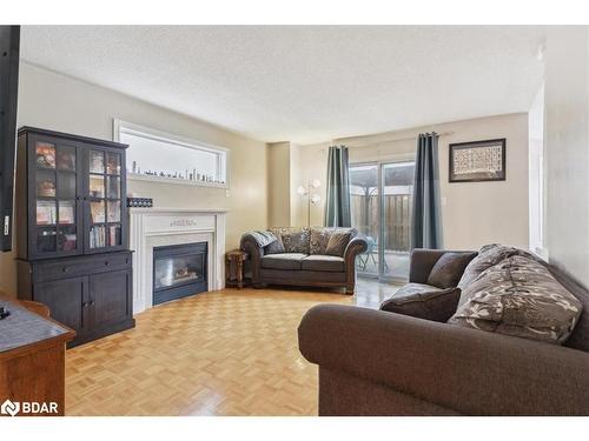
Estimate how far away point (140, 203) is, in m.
3.312
